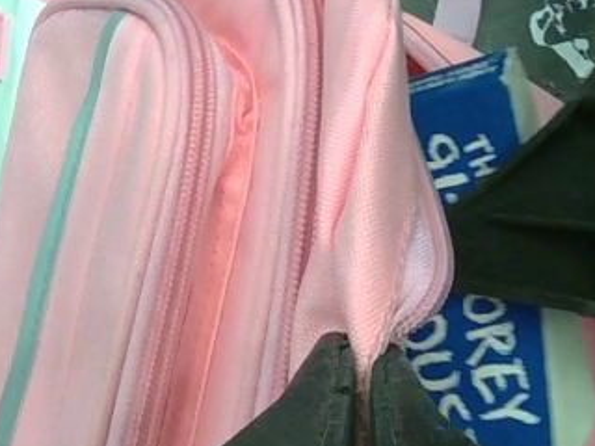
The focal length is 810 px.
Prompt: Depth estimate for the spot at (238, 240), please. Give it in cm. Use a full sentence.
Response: The distance between the lens and the spot at (238, 240) is 16.9 centimeters.

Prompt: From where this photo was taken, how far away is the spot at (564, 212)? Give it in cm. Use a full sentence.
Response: Looking through the camera, the spot at (564, 212) is about 22.8 centimeters away.

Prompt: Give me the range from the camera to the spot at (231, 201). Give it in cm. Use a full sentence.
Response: Measured from the camera, the spot at (231, 201) is 17.2 centimeters away.

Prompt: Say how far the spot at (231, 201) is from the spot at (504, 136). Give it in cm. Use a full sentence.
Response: Measured point to point, the spot at (231, 201) and the spot at (504, 136) are 11.3 centimeters apart.

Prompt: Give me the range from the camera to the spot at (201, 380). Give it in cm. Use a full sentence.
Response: From where the picture was taken, the spot at (201, 380) is about 16.8 centimeters away.

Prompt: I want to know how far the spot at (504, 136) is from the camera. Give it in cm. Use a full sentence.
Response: The camera sees the spot at (504, 136) at a depth of 24.9 centimeters.

